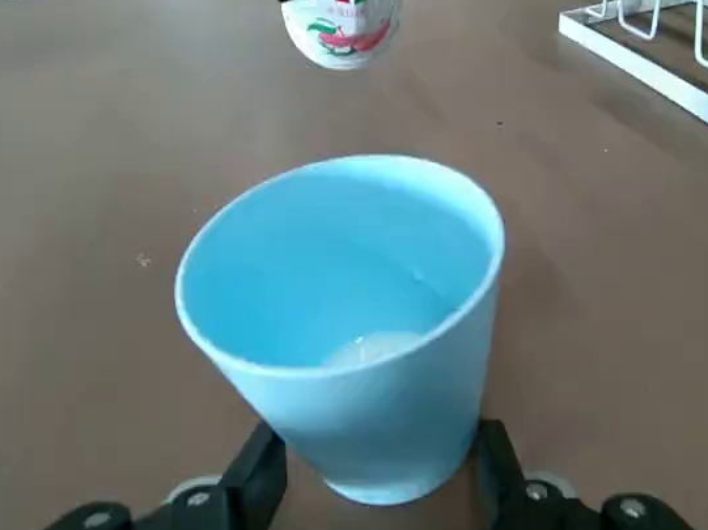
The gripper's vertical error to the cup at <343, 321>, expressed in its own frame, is 3.1 cm up.
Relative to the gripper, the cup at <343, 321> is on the left.
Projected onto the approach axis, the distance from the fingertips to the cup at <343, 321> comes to 2.1 cm.
